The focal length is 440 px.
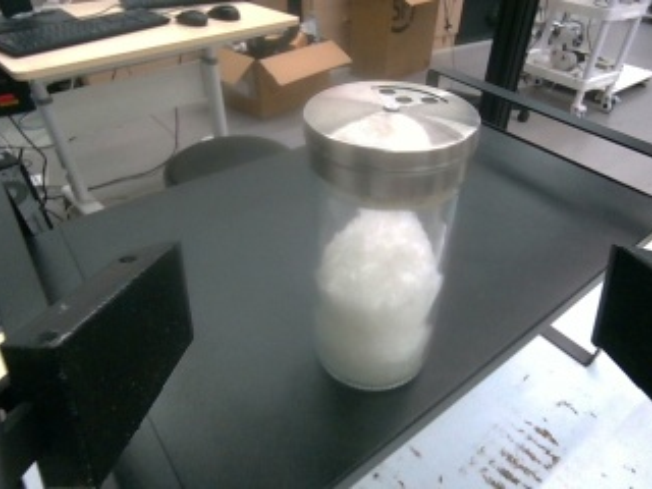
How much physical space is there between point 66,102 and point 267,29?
2.282 feet

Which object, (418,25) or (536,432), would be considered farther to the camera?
(418,25)

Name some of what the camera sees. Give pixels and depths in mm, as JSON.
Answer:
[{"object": "jar", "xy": [390, 231], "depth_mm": 119}]

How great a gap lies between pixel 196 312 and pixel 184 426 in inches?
2.10

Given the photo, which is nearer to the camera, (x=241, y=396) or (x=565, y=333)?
(x=241, y=396)

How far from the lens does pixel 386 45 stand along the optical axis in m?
2.54

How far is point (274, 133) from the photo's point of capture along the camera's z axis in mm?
2189

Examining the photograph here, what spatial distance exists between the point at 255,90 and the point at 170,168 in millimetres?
1301

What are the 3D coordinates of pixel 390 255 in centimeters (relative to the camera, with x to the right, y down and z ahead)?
(1.8, 0.3, 12.5)

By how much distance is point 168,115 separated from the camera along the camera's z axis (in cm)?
238.4

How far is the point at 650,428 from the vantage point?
1.004 ft

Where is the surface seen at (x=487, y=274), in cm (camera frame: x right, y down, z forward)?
(8.1, 1.5, 21.6)

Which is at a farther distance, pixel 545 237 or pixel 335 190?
pixel 545 237

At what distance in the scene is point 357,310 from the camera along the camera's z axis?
0.464ft

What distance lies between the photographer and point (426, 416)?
0.527 feet

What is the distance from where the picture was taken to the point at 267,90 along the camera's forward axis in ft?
7.30

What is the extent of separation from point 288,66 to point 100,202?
41.85 inches

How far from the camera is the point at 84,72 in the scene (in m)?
1.06
